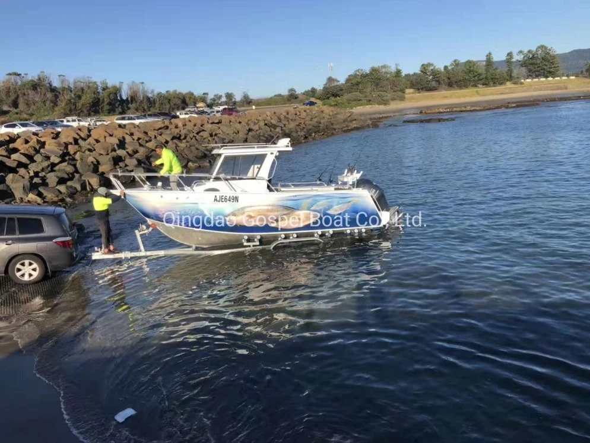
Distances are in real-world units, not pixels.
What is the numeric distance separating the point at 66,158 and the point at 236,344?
22028mm

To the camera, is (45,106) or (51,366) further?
(45,106)

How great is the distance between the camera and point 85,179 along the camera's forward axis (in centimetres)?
2380

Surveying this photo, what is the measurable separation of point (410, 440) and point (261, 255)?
8158mm

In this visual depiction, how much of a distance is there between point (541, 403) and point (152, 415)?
5.36 m

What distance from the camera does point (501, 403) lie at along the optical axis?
20.2ft

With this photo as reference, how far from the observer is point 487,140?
118 ft

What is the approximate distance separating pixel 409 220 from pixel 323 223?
390 cm

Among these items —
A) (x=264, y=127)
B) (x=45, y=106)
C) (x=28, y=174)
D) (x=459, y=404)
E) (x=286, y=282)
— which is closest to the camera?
(x=459, y=404)

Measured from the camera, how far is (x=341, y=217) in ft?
44.9

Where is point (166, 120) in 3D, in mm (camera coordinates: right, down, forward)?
(-12247, -9588, 42781)

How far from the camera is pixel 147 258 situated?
1338 cm

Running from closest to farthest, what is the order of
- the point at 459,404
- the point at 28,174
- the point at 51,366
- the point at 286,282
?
1. the point at 459,404
2. the point at 51,366
3. the point at 286,282
4. the point at 28,174

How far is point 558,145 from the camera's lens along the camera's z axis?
97.2 ft

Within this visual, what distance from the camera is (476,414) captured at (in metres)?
5.97

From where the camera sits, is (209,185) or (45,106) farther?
(45,106)

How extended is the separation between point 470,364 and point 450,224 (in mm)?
8461

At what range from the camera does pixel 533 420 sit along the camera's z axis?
5.81 meters

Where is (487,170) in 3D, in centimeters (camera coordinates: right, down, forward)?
(1020, -269, 2377)

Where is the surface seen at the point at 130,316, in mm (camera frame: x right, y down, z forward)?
(-3492, 2019, 9516)

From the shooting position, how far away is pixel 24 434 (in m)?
5.84

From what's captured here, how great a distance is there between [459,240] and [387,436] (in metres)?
8.61
